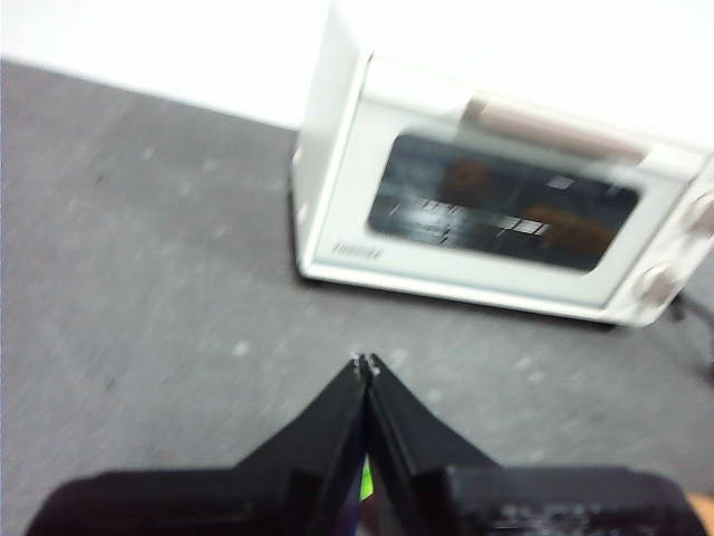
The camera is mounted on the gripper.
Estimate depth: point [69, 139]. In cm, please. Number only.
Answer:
54.7
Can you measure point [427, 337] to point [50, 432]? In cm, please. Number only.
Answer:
27.8
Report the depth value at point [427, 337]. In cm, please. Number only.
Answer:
43.7
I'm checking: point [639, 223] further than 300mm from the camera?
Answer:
Yep.
